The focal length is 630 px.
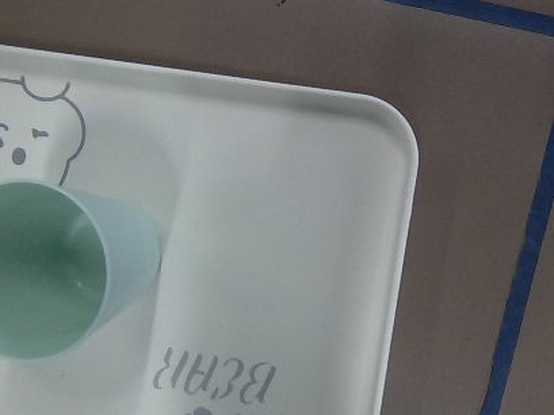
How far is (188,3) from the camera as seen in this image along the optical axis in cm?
34.5

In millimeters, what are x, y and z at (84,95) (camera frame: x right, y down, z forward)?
(-105, -62, 355)

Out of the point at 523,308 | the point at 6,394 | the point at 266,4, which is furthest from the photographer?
the point at 6,394

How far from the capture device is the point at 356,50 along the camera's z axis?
328mm

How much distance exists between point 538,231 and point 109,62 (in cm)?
24.5

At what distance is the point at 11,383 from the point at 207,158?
167 mm

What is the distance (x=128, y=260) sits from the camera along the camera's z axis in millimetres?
311

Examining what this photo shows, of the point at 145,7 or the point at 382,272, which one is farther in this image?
the point at 145,7

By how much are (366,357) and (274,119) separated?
0.445 feet

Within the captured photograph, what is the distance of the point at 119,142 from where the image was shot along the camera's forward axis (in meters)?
0.352

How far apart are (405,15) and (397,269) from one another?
0.439 ft

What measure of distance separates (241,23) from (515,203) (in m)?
0.174

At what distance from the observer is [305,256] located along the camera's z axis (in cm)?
33.4

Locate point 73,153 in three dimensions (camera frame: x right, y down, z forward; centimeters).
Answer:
(-11.1, -3.0, 35.7)

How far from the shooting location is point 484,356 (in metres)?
0.318

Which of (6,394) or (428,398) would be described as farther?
(6,394)

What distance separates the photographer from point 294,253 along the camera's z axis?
1.099ft

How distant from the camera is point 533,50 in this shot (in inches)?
12.27

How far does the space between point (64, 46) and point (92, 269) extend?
0.124 meters

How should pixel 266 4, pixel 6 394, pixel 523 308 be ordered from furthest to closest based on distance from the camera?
pixel 6 394 > pixel 266 4 > pixel 523 308

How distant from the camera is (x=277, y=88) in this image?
1.088 ft

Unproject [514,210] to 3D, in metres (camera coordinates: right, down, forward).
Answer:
(0.123, 0.001, 0.314)
